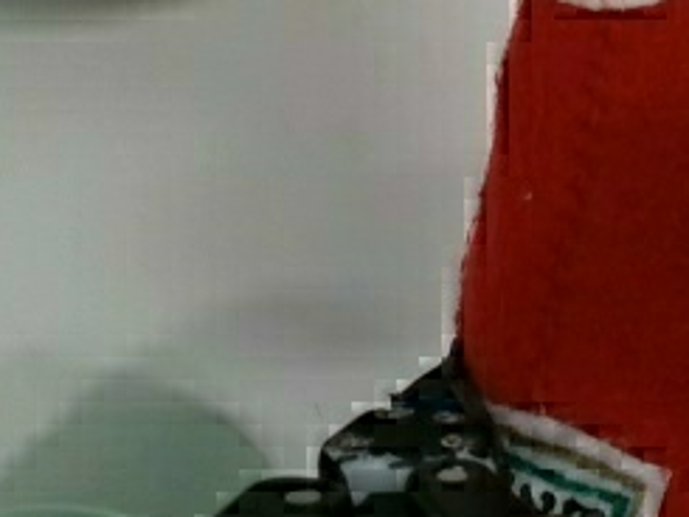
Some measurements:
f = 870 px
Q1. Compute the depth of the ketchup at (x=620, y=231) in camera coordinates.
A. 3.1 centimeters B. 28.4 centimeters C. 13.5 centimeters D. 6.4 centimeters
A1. C

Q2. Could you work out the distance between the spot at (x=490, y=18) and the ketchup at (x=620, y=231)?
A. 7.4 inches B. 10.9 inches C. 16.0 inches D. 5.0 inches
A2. A

